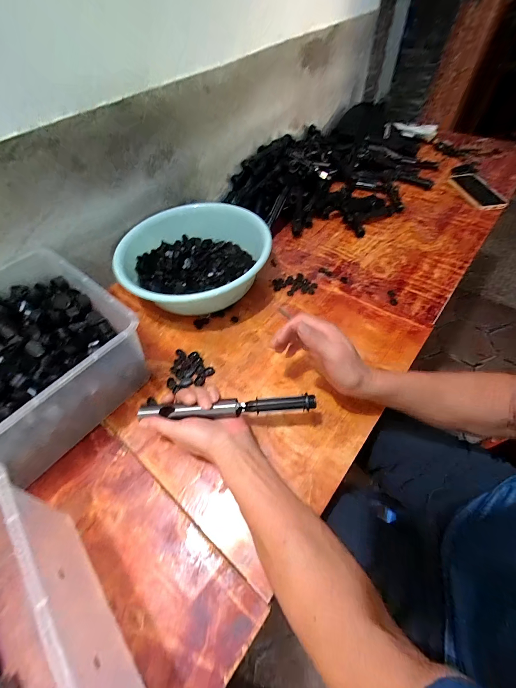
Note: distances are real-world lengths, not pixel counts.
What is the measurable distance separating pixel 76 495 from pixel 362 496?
1.436 ft

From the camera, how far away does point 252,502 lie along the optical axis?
0.33 meters

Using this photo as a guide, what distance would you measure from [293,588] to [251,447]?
0.14 m

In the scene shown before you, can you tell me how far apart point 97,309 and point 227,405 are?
0.29 meters

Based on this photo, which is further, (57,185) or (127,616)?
(57,185)

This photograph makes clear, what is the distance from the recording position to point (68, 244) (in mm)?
519

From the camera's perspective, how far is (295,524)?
0.30 metres

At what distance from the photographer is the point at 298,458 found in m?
0.40

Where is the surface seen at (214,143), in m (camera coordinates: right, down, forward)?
(-0.102, -0.476, 0.658)

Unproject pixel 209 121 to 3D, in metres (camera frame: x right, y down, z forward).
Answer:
(-0.107, -0.493, 0.615)

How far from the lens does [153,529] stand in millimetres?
356

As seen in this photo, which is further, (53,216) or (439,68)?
(439,68)

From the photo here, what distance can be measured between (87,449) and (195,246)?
47.3 centimetres

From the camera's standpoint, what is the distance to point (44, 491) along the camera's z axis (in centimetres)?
38.3

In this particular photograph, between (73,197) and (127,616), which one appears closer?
(127,616)

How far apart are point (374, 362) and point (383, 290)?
0.601 feet

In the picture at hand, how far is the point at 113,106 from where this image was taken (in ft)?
1.56

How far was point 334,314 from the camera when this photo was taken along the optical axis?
1.799ft

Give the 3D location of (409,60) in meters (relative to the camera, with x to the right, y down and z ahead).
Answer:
(0.815, -1.530, 1.499)

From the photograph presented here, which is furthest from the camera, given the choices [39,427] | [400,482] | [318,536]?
[400,482]

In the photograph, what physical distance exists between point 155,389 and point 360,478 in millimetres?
385

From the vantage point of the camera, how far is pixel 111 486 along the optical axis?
0.39m

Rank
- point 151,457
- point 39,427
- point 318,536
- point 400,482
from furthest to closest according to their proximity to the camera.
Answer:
1. point 400,482
2. point 151,457
3. point 39,427
4. point 318,536
